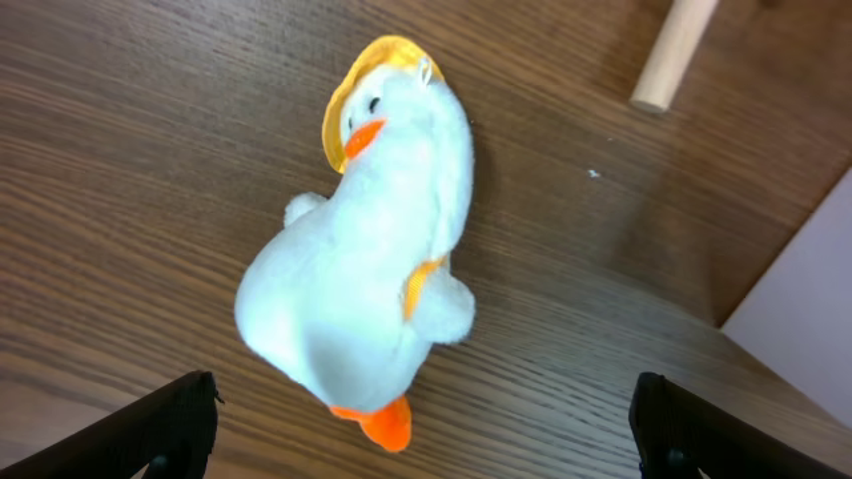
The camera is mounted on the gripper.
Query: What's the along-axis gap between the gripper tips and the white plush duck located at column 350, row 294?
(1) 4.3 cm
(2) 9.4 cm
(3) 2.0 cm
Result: (1)
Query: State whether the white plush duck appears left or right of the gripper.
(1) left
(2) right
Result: (1)
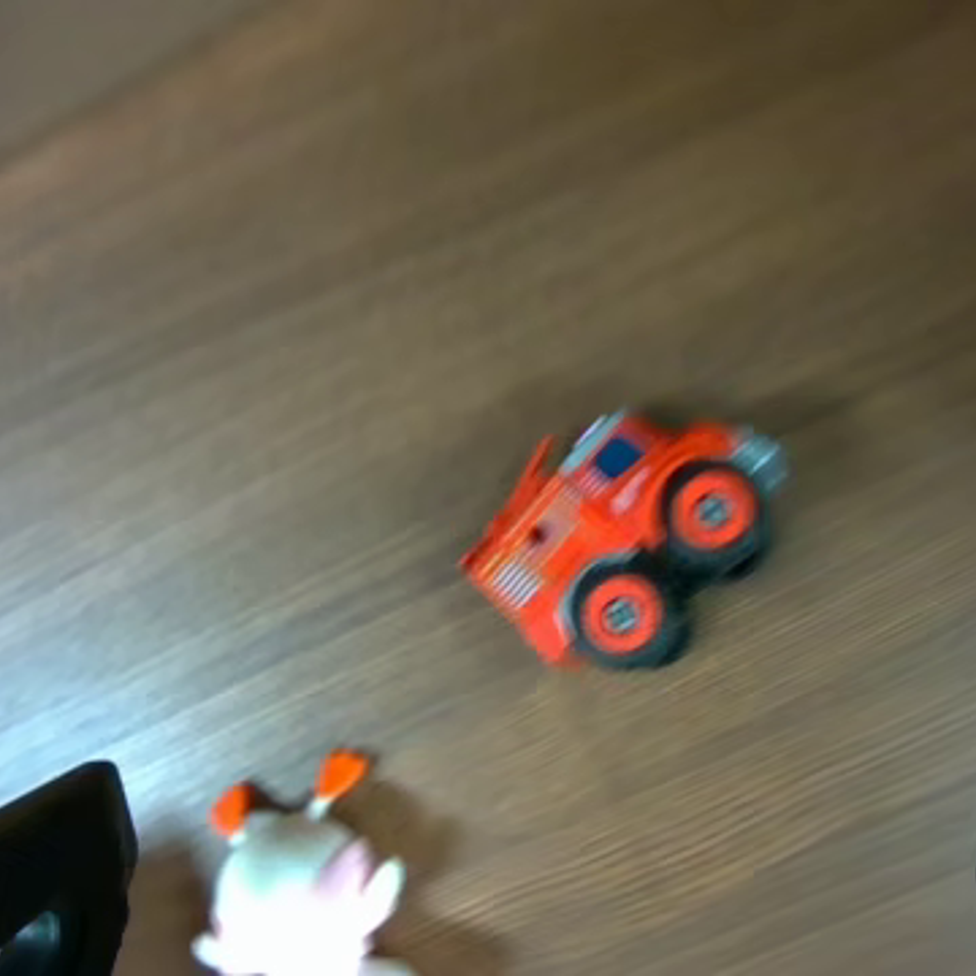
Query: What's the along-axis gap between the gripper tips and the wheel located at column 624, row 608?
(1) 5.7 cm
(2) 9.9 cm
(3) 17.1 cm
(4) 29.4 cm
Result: (3)
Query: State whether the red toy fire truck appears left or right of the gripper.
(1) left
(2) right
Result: (2)
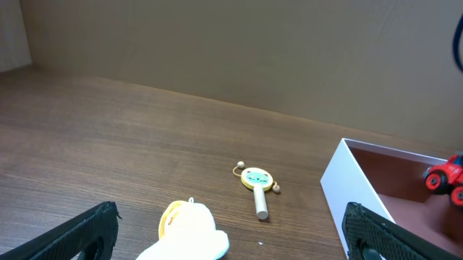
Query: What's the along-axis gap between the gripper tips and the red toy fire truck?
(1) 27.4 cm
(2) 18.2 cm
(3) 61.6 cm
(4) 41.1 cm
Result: (2)
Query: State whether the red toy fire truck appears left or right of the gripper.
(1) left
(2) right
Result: (2)
